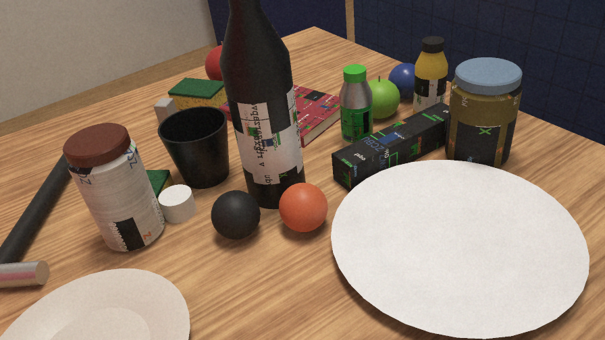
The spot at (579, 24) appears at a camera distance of 0.706 m.
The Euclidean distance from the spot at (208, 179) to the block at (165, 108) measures 0.206 m.
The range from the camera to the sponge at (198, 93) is 0.788 m.
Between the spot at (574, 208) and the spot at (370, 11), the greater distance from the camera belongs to the spot at (370, 11).
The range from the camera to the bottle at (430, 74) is 0.656 m.
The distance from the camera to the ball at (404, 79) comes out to 0.732 m.
